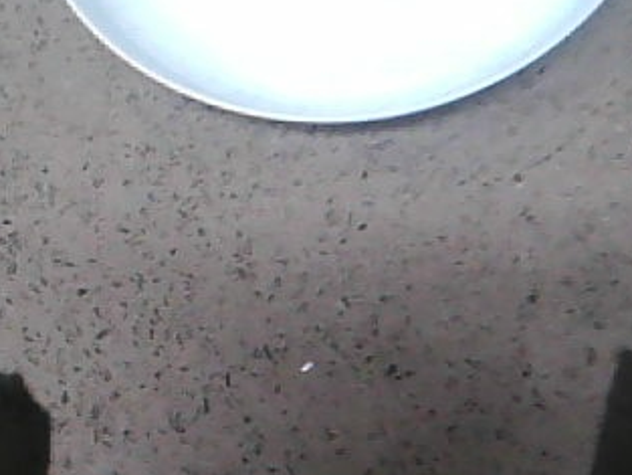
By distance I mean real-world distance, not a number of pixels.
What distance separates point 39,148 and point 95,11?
0.043m

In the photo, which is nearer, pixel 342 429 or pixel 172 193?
pixel 342 429

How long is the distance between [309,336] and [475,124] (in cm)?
7.4

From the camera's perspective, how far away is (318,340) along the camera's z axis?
10.21 inches

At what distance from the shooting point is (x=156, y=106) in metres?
0.286

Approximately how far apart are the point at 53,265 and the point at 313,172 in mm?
76

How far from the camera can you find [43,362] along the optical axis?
0.267m

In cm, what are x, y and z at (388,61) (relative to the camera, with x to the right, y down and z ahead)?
(2.1, -5.0, 27.9)

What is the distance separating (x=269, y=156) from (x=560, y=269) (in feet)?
0.279

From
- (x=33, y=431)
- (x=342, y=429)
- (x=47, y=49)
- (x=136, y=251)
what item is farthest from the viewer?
(x=47, y=49)

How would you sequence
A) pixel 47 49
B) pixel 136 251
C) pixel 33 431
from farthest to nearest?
1. pixel 47 49
2. pixel 136 251
3. pixel 33 431

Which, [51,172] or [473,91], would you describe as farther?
[51,172]

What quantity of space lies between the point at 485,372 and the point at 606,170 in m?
0.063

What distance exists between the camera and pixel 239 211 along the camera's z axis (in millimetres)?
273

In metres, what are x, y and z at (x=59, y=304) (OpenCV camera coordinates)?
(-0.070, 0.018, 0.271)

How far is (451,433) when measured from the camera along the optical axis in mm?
248

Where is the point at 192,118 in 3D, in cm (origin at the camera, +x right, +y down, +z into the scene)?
(-3.5, -3.4, 28.4)

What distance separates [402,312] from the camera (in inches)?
10.19

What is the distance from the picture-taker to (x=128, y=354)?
0.868 feet

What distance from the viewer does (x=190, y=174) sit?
0.278m

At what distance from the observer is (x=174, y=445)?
0.256 metres

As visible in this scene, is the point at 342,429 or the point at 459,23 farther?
the point at 459,23
